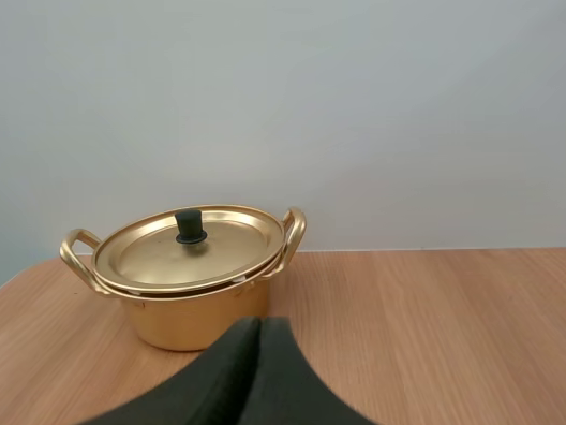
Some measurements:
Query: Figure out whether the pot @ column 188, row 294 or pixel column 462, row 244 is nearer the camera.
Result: the pot @ column 188, row 294
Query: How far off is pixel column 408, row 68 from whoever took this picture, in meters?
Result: 0.416 meters
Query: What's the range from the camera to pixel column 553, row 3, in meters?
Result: 0.384 meters
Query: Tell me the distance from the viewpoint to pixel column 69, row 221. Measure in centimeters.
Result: 51.6 centimeters
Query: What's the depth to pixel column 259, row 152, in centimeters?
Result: 46.3 centimeters
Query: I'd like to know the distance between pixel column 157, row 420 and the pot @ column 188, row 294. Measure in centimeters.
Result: 25.4 centimeters
